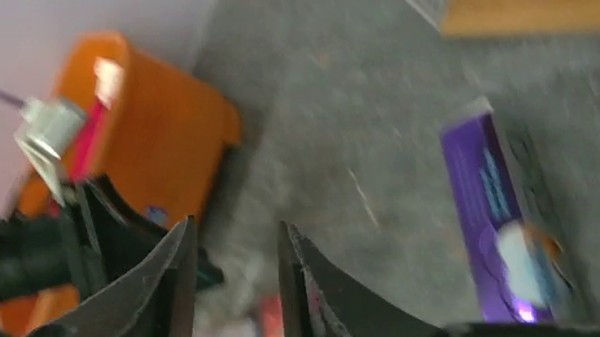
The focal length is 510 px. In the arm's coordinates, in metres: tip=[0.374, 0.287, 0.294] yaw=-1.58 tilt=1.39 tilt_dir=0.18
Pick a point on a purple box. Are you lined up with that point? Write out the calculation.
Purple box: pixel (524, 278)
Spot straight below the gripper: (529, 313)
Error right in the picture ≈ 0.002 m
Error up in the picture ≈ 0.020 m
Picture right, in the arm's axes = (cos(yaw), sin(yaw)) = (cos(-1.58), sin(-1.58)) = (-0.009, -1.000)
Picture up, in the arm's axes = (-sin(yaw), cos(yaw)) = (1.000, -0.009)
Move = error right × picture right + error up × picture up = 0.002 × (-0.009, -1.000) + 0.020 × (1.000, -0.009) = (0.020, -0.002) m
Target = tip + move = (0.374, 0.287) + (0.020, -0.002) = (0.394, 0.285) m
Length of the move = √(0.020² + (-0.002)²) = 0.02010 m
Lined up (within 0.02 m)? 0.02010 ≥ 0.02, so no
